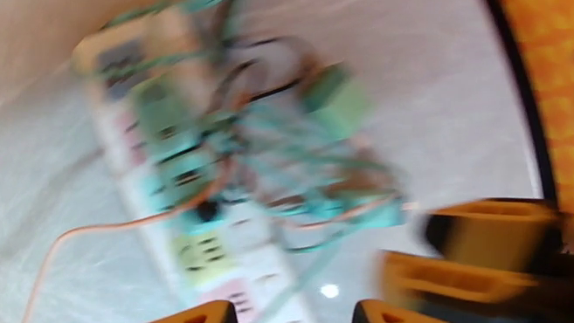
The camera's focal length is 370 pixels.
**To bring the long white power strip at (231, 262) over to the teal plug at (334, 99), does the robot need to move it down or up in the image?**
up

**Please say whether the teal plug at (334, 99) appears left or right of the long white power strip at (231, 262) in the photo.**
right

